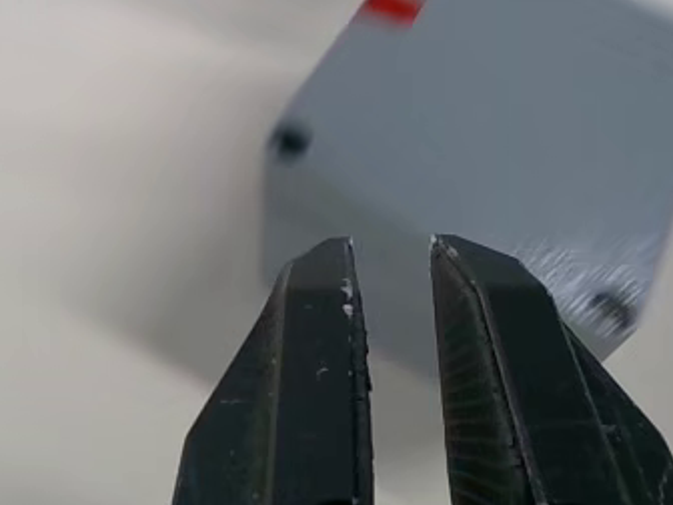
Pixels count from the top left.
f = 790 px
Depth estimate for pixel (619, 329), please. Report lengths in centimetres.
roughly 13 cm
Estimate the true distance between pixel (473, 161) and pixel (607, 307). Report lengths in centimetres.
roughly 3 cm
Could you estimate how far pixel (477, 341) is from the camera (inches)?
roughly 3 in
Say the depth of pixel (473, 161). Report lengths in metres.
roughly 0.14 m
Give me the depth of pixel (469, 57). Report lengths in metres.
roughly 0.16 m
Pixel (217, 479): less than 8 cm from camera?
yes
